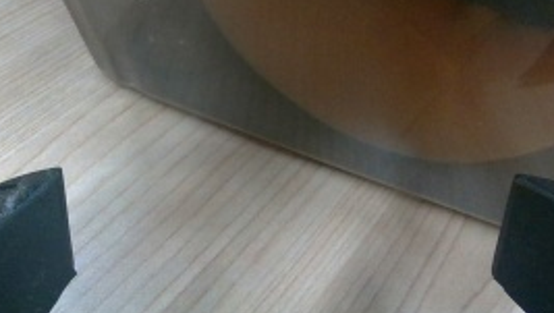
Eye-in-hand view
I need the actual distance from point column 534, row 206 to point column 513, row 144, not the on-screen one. 17 millimeters
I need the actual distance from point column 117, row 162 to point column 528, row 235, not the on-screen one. 117 millimeters
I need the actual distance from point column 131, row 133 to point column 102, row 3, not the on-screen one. 45 millimeters
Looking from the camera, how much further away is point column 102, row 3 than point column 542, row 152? 26 millimeters
